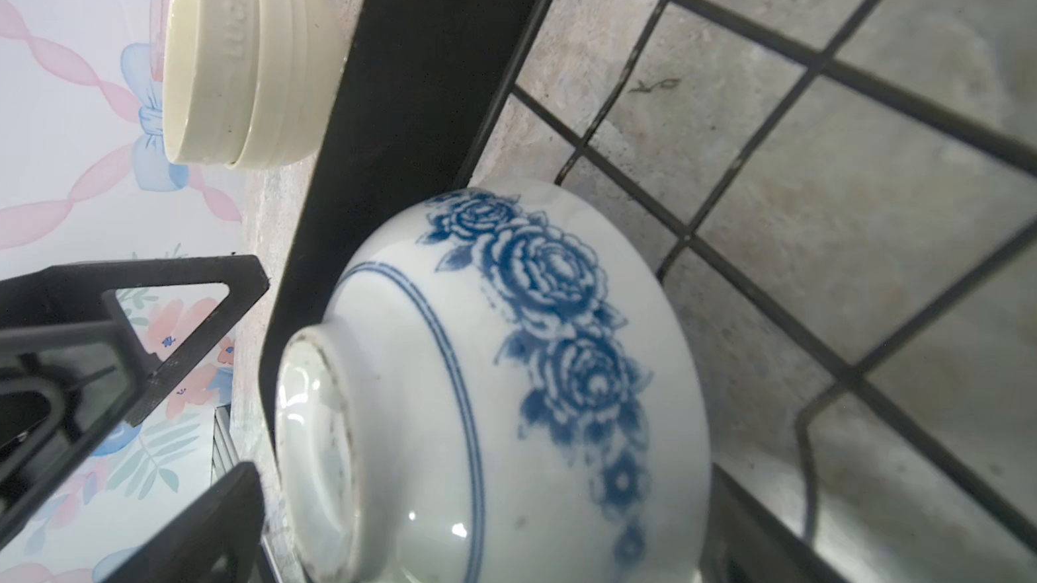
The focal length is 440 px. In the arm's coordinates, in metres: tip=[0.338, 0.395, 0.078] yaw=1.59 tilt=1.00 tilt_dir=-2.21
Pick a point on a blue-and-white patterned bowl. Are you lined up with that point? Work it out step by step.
Blue-and-white patterned bowl: at (493, 423)
Going straight down, the gripper lands at: (624, 425)
Gap right in the image ~ 0.017 m (as if seen from straight overhead; perspective puts the point's pixel left of the landing spot)
Gap up in the image ~ 0.019 m
Image right, in the arm's axes = (cos(yaw), sin(yaw)) = (cos(1.59), sin(1.59)) = (-0.019, 1.000)
Image up, in the arm's axes = (-sin(yaw), cos(yaw)) = (-1.000, -0.019)
Move = gap right * image right + gap up * image up = 0.017 * (-0.019, 1.000) + 0.019 * (-1.000, -0.019) = (-0.019, 0.017) m
New position = tip + move = (0.338, 0.395) + (-0.019, 0.017) = (0.319, 0.412) m
Length of the move = sqrt((-0.019)**2 + 0.017**2) = 0.025 m
Lined up (within 0.02 m)? 0.025 >= 0.02, so no
